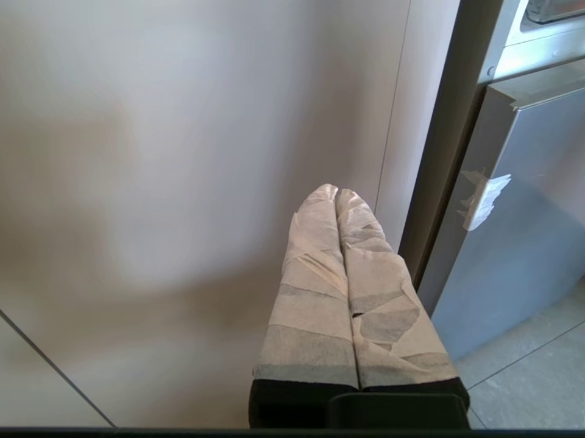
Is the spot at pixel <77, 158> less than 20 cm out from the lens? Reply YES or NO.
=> NO
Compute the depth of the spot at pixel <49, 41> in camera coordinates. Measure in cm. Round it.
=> 28 cm
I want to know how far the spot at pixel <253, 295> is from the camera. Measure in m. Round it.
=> 0.60 m
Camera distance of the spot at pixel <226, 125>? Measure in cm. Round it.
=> 38 cm
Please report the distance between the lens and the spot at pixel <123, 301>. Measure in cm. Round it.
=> 49 cm
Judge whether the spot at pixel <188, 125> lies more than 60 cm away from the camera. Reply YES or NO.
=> NO
